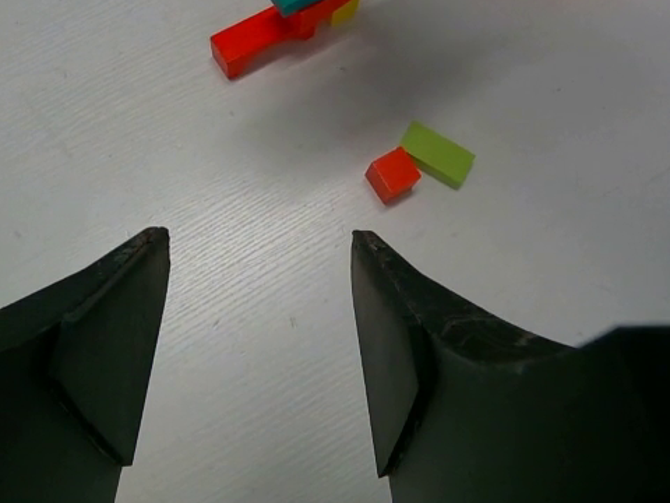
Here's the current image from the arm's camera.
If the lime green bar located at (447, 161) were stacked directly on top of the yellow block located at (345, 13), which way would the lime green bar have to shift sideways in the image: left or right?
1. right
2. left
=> 2. left
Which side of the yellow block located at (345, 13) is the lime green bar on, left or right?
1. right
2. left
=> 1. right
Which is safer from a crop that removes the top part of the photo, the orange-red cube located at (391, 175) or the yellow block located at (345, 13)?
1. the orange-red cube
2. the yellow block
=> 1. the orange-red cube
